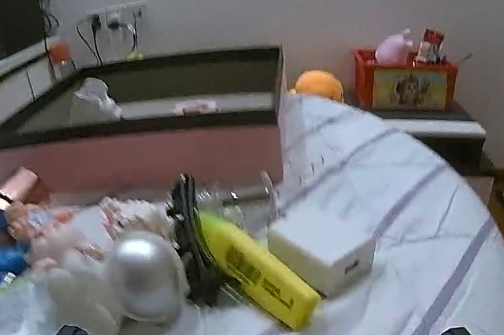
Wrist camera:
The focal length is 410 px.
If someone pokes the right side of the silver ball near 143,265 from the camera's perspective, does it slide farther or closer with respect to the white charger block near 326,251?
Farther
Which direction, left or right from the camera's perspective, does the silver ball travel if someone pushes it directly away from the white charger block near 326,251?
Left
